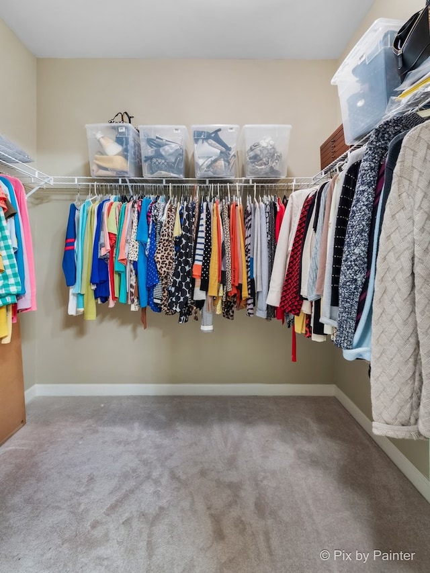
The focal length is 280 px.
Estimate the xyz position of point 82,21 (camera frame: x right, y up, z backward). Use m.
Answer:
(-0.94, 1.88, -1.99)

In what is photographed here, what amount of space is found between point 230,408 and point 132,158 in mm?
2034

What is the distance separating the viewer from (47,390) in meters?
2.46

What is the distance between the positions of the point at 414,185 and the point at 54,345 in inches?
107

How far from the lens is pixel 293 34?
2.11 metres

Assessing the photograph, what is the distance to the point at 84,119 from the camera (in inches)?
93.2

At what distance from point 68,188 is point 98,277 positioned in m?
0.96

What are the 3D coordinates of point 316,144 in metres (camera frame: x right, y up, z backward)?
(0.86, 1.21, -2.39)

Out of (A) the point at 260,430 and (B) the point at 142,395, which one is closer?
(A) the point at 260,430

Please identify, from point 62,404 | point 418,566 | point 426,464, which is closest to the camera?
point 418,566

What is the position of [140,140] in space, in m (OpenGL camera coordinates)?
(-0.52, 1.02, -1.98)

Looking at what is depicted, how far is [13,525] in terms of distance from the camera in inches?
48.6

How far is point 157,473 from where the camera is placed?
154 cm

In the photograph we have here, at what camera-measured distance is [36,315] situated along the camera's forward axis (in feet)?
8.01

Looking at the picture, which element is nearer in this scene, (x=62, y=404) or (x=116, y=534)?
(x=116, y=534)

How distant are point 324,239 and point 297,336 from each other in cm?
139

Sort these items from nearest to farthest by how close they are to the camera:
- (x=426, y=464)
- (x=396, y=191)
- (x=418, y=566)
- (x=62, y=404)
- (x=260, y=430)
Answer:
(x=396, y=191)
(x=418, y=566)
(x=426, y=464)
(x=260, y=430)
(x=62, y=404)

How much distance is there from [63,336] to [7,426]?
0.79 metres

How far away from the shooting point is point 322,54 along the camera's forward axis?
231 centimetres

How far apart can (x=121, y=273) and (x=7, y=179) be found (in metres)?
0.85

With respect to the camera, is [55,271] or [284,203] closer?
[284,203]

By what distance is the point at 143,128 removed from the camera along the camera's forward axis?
194 centimetres

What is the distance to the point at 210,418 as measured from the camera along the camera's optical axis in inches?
82.4
